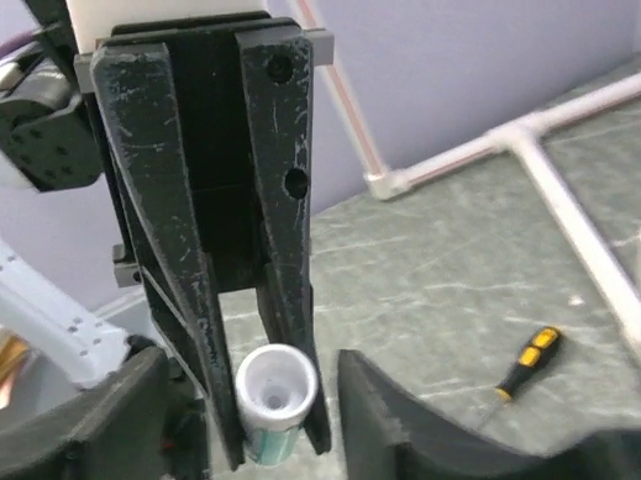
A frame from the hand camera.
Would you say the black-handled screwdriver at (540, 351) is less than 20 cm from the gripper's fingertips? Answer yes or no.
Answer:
no
